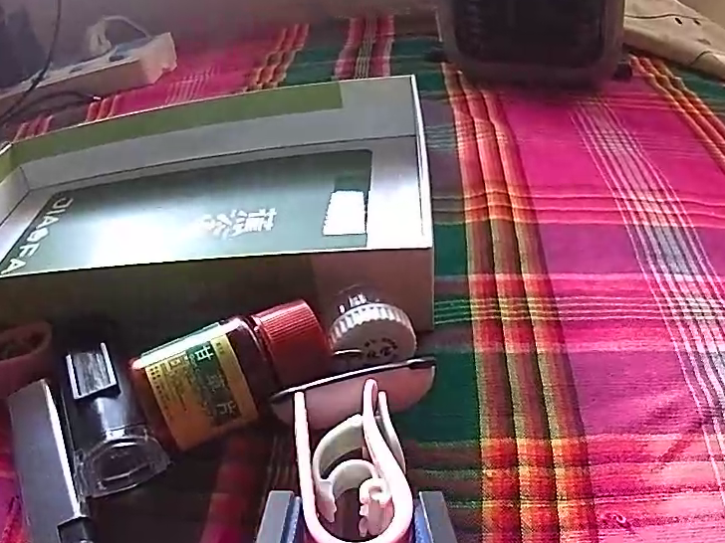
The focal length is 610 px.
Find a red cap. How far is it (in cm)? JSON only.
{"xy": [294, 338], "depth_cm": 17.5}
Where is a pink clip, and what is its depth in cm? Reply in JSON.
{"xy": [365, 451], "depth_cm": 13.2}
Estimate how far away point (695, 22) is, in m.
0.399
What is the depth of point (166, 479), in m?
0.178
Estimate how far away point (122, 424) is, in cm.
16.9
